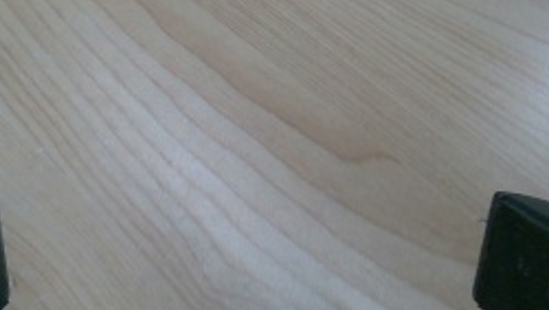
**Question:** Guess how far point 471,18 is from the lens.
**Answer:** about 207 millimeters

**Question:** Guess how far point 418,183 is from the lens.
**Answer:** about 167 millimeters

**Question:** Guess how far point 514,133 is from the lens.
**Answer:** about 181 millimeters

**Question:** Guess how far point 493,23 is from the lens.
**Answer:** about 206 millimeters

**Question:** Guess how far point 499,126 is from the lens.
**Answer:** about 182 millimeters

**Question:** Guess how far point 7,104 is from the lens.
**Answer:** about 166 millimeters

